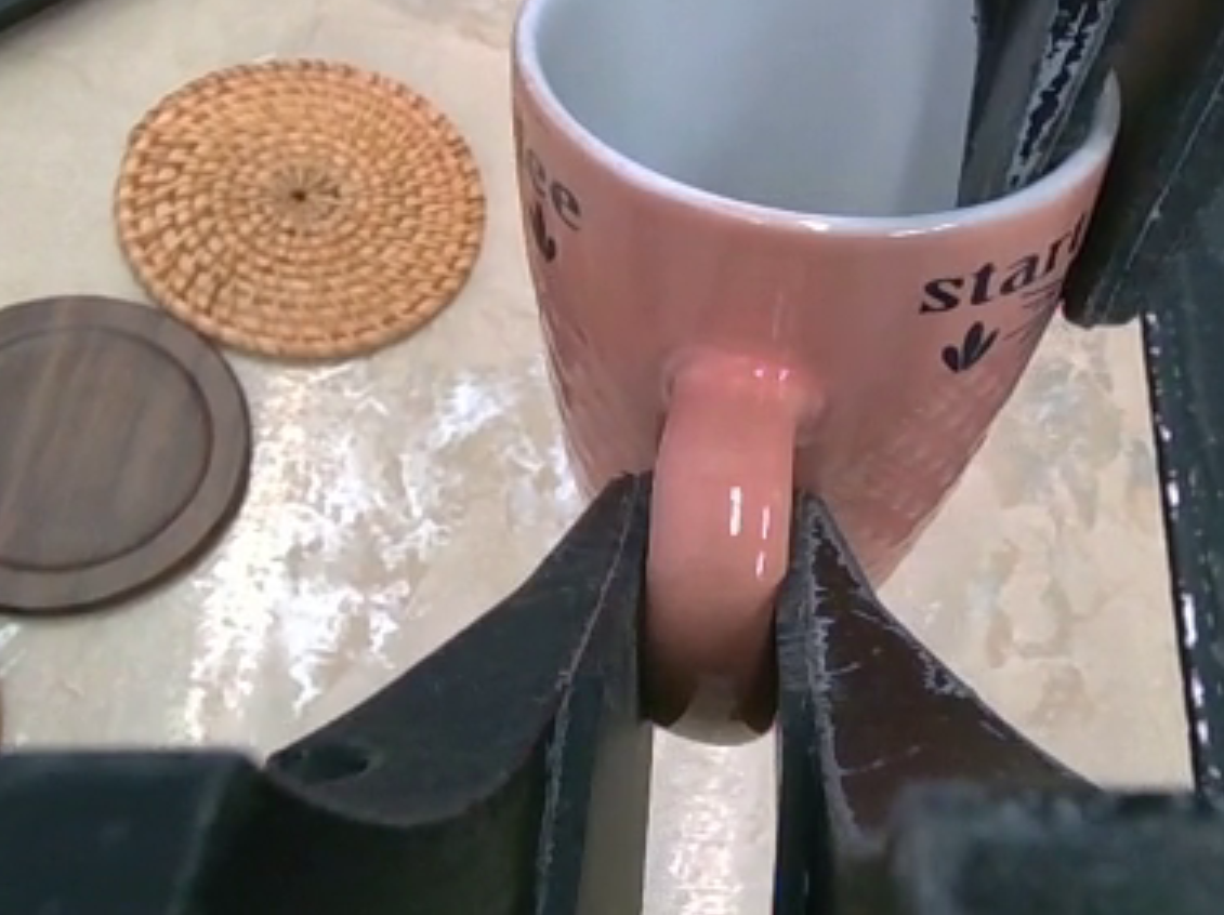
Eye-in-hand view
Operator: Is the woven coaster @ (297, 206) small enough across to fit a 6 cm opening?
Robot: no
Operator: Depth comparison between the woven coaster @ (297, 206) and the dark brown coaster @ (60, 459): which is farther?
Robot: the woven coaster
